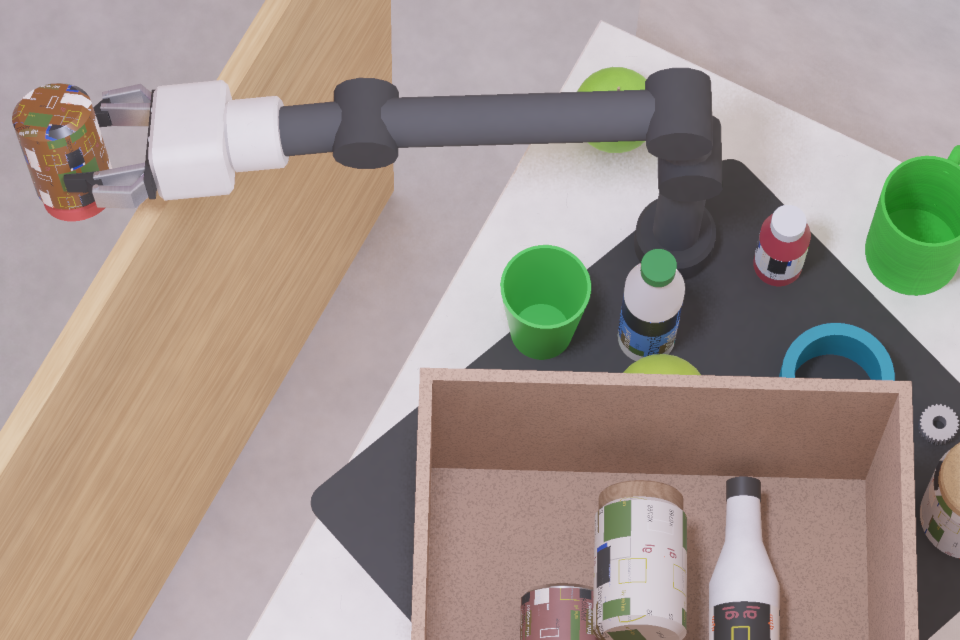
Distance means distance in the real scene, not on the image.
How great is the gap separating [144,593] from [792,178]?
0.89 metres

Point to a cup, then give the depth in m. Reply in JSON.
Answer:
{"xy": [544, 299], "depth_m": 2.924}

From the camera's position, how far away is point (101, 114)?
2.79 metres

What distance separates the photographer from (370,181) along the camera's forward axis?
3551 mm

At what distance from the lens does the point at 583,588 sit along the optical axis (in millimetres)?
2762

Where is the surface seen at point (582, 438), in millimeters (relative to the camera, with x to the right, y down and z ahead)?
(87, 101, 2795)

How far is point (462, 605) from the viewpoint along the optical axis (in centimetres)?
282.8

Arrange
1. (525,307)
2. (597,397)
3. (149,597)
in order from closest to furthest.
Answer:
(597,397) < (525,307) < (149,597)

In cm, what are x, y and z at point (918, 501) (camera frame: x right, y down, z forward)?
(38.2, 15.8, 287.4)

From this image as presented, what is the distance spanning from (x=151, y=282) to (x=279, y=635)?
33.6cm

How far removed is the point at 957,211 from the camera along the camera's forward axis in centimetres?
292.9

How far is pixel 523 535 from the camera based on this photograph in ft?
9.36

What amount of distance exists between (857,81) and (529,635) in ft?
2.41

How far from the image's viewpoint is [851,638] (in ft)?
9.26

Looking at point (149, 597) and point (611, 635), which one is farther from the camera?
point (149, 597)

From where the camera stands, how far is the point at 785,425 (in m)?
2.75

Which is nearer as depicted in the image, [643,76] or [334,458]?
[643,76]

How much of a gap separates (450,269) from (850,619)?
94.7 cm

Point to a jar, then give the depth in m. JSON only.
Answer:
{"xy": [60, 146], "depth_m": 2.725}
